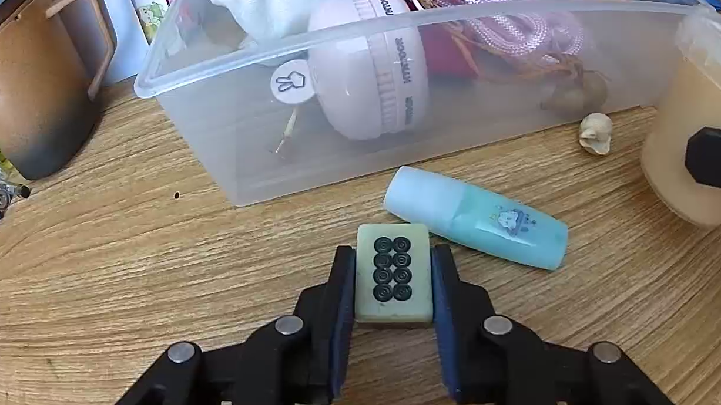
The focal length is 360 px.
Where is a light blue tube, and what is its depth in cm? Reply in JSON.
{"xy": [475, 217], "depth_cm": 12.6}
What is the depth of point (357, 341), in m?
0.111
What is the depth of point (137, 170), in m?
0.157
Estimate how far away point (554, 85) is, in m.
0.140
